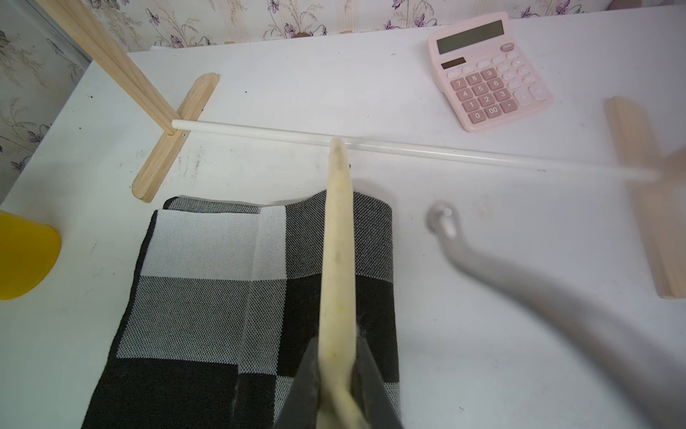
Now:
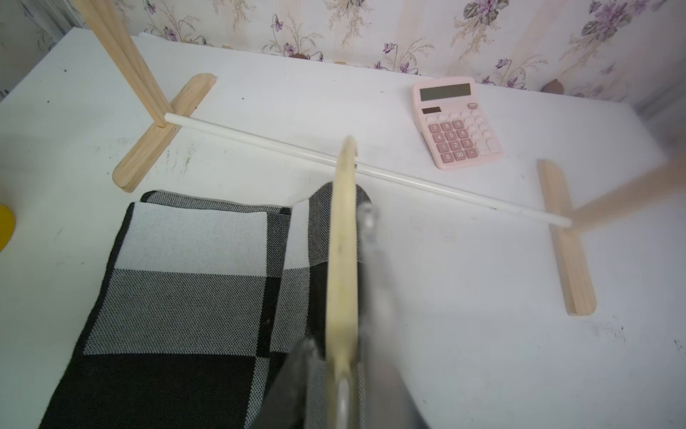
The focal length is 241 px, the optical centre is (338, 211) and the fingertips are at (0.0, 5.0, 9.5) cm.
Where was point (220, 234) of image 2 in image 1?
[235, 238]
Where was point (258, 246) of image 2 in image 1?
[270, 248]
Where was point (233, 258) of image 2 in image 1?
[246, 262]
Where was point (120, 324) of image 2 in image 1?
[146, 330]
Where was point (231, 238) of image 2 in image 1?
[244, 241]
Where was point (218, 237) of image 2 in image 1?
[233, 241]
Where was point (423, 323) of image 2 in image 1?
[460, 318]
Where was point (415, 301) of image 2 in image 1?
[446, 293]
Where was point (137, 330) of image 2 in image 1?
[161, 336]
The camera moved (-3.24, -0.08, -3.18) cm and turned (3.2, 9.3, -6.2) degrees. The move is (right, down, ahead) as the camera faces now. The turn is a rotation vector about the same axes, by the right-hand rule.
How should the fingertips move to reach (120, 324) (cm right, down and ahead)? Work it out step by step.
Match in image 1: (146, 330)
Lens distortion: small
Corrected for the turn = (146, 330) rotated by (-3.2, -9.3, 6.2) degrees = (48, 341)
Shift in x = 48 - 120 = -72 px
Pixels from centre = 48 - 338 = -290 px
Depth = (focal length · move right - pixels from centre · move ahead) / shift = (241 · (-3.24) - (-290) · (-3.18)) / (-72) = (-780.84 - 922.2) / (-72) = -1703.04 / (-72) = 23.7 cm
Right of the camera ≈ -21.6 cm
Down from the camera ≈ 10.4 cm
From the fingertips = (right, down, depth) - fingertips = (-21.6, 10.4, 23.7) - (0.0, 5.0, 9.5) = (-21.6, 5.4, 14.2) cm
Would the fingertips close on that exact spot? no
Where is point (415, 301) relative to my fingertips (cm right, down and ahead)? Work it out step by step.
Match in image 1: (446, 293)
Lens distortion: small
Corrected for the turn = (446, 293) rotated by (-3.2, -9.3, 6.2) degrees = (394, 312)
Shift in x = 394 - 415 = -21 px
Pixels from centre = 394 - 338 = 56 px
Depth = (focal length · move right - pixels from centre · move ahead) / shift = (241 · (-3.24) - 56 · (-3.18)) / (-21) = (-780.84 - (-178.08)) / (-21) = -602.76 / (-21) = 28.7 cm
Right of the camera ≈ 9.2 cm
Down from the camera ≈ 10.1 cm
From the fingertips = (right, down, depth) - fingertips = (9.2, 10.1, 28.7) - (0.0, 5.0, 9.5) = (9.2, 5.1, 19.2) cm
Would the fingertips close on that exact spot? no
